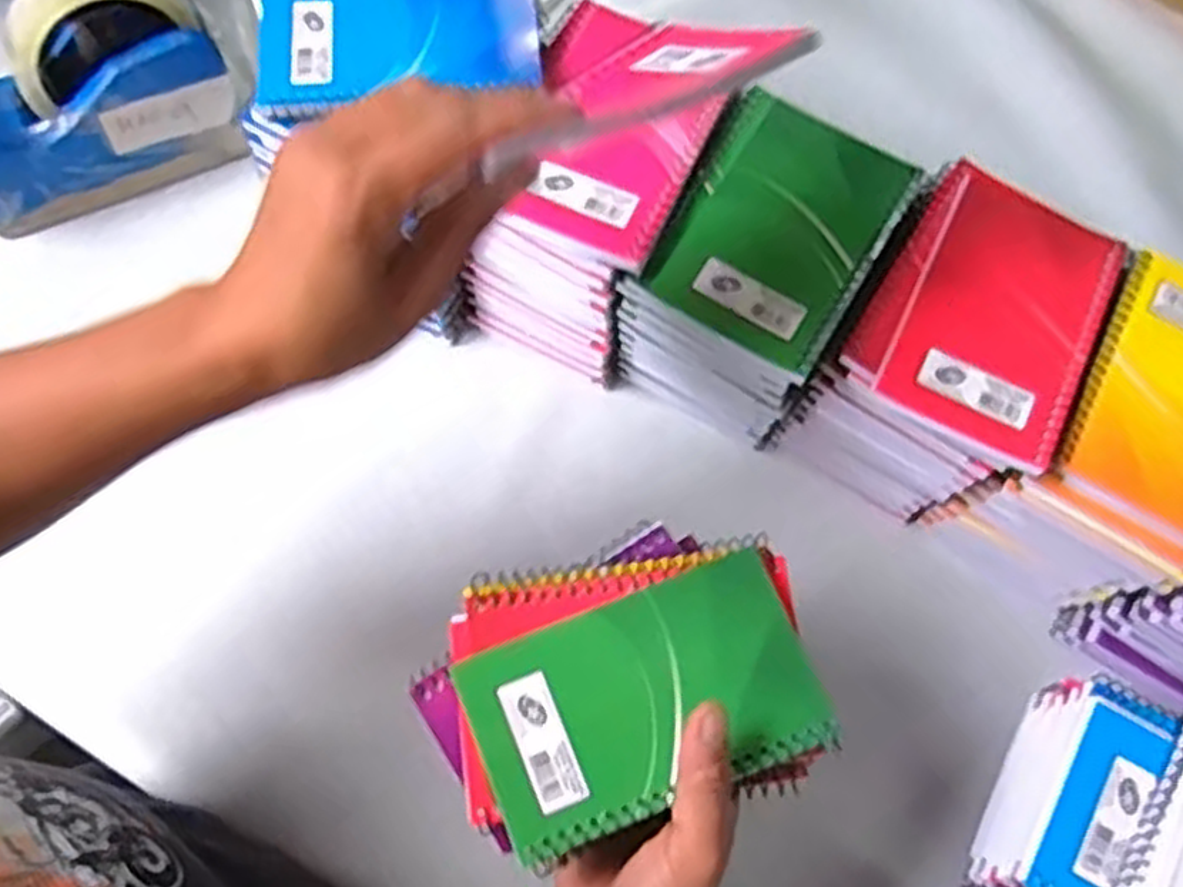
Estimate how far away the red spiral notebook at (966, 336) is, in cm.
44.6
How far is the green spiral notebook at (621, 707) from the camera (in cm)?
37.4
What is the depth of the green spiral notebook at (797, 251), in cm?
45.2
